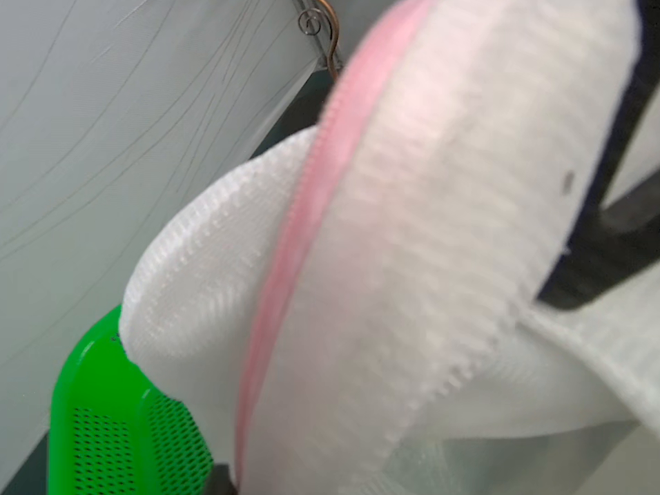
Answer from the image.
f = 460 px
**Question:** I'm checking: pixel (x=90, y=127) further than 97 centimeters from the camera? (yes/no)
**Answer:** no

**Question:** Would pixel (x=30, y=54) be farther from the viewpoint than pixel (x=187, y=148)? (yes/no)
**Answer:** no

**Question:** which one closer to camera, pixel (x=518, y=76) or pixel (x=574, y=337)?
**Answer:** pixel (x=518, y=76)

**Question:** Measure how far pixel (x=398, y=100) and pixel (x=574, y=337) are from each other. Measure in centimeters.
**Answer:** 5.3

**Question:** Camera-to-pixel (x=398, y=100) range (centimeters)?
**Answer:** 5.6

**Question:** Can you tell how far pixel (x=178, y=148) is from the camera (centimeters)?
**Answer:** 65.1

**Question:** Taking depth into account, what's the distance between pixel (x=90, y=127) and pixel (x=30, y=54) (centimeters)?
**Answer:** 9.8

